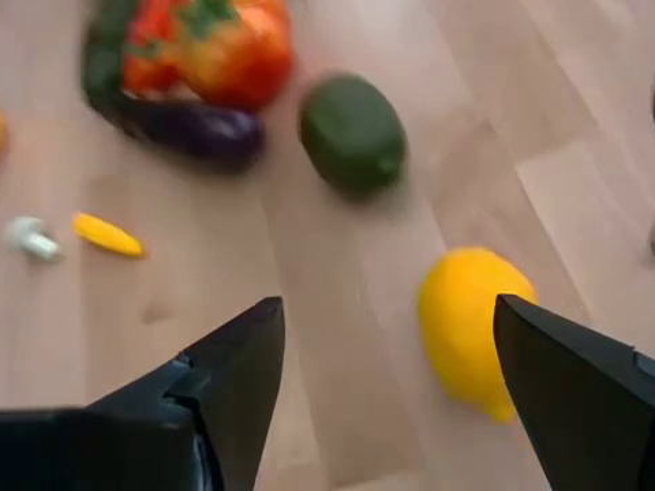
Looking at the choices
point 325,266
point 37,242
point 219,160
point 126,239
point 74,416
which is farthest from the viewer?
point 37,242

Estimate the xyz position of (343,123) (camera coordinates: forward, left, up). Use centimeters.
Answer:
(22.1, -0.8, 6.1)

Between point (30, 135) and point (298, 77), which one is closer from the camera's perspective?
point (298, 77)

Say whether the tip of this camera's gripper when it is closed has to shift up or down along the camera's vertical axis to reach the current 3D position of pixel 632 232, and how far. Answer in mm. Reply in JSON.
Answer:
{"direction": "up", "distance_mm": 25}

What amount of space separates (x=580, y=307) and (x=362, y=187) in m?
0.117

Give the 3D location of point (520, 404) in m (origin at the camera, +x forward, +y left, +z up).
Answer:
(0.092, -0.041, -0.033)

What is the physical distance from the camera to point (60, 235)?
0.329m

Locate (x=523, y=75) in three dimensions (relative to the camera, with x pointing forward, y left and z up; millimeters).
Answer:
(245, -110, 96)

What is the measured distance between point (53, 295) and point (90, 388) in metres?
0.079

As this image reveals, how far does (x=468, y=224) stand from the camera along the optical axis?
22.8 cm

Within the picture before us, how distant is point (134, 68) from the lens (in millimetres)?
333

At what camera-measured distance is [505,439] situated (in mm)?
190

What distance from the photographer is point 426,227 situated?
0.235 m

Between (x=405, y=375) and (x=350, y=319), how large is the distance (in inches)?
1.59

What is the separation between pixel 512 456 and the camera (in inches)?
7.36

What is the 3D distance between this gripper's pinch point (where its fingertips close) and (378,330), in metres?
0.120

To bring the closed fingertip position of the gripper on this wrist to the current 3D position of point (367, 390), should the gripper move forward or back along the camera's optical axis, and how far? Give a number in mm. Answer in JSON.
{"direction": "forward", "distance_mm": 108}

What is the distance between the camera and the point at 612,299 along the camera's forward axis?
19.4 centimetres

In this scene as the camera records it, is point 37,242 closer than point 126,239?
No

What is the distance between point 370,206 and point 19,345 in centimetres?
25.8

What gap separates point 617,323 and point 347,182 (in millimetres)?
141

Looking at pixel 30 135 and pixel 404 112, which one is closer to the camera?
pixel 404 112

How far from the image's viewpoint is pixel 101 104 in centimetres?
34.8

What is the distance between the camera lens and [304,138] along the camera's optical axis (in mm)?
236

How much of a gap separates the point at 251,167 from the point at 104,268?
12.3 centimetres

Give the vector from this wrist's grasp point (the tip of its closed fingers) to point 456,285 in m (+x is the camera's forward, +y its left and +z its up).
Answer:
(0.066, -0.038, 0.003)

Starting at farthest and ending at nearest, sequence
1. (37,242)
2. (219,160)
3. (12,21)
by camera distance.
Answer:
(12,21)
(37,242)
(219,160)
